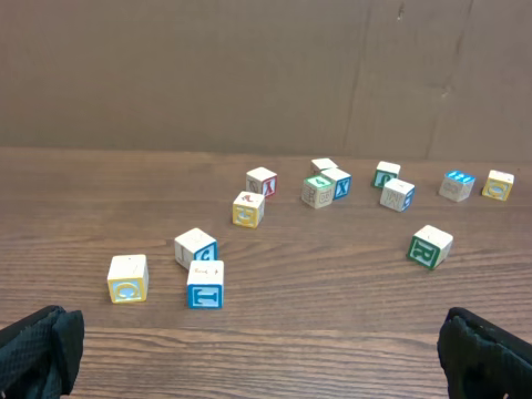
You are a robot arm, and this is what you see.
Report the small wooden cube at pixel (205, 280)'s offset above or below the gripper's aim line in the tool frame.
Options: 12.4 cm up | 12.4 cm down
12.4 cm down
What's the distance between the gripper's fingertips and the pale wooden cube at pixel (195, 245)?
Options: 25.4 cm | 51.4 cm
25.4 cm
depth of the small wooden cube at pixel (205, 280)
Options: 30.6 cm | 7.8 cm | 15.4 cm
30.6 cm
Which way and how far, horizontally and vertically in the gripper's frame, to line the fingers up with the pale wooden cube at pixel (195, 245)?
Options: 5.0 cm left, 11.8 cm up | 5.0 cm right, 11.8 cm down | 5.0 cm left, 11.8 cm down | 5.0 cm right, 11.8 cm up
5.0 cm left, 11.8 cm down
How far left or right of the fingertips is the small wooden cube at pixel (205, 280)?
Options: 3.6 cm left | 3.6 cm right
3.6 cm left
